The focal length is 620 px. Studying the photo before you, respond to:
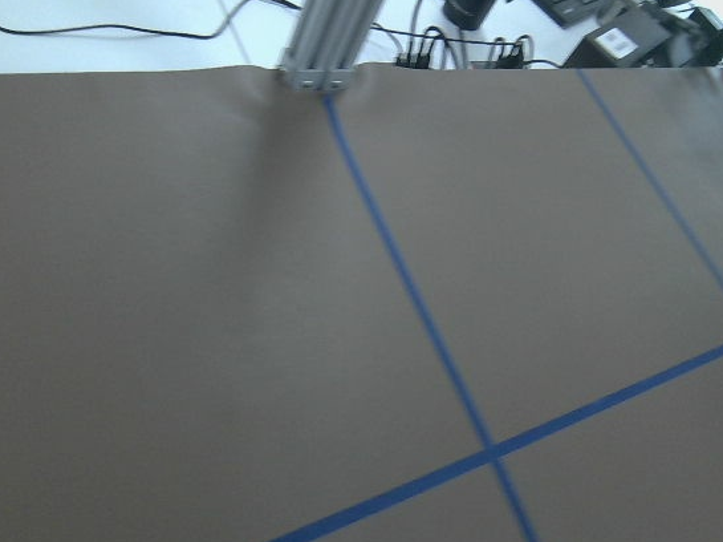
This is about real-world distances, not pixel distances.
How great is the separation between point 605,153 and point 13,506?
70.5 cm

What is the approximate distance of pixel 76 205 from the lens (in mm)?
452

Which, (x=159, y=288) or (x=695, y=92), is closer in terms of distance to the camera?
(x=159, y=288)

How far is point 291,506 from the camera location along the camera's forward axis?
41.1 centimetres

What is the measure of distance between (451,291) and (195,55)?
427 millimetres

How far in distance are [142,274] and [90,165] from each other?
100 millimetres

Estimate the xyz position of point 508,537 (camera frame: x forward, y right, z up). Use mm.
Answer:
(479, 116, -210)

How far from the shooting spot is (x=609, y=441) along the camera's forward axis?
552 millimetres

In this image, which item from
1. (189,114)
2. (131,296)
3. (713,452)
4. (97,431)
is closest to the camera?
(97,431)

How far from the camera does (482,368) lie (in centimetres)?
55.7

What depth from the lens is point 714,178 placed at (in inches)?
31.34

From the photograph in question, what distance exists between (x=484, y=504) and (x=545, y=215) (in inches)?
13.12

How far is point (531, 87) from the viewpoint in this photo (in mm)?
776

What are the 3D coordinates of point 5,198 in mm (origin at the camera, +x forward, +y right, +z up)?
(430, -246, 50)

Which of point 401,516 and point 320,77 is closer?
point 401,516

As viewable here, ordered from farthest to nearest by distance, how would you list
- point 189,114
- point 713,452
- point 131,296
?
point 713,452 > point 189,114 > point 131,296

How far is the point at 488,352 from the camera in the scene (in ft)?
1.88

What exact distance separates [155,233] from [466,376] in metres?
0.29

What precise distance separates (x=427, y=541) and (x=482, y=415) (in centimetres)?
12.4

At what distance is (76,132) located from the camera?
1.586ft

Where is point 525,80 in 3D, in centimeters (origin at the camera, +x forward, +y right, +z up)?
(77.9, 20.7, 24.0)

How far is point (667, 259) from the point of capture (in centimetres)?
71.2

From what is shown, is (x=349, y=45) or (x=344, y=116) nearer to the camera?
(x=349, y=45)
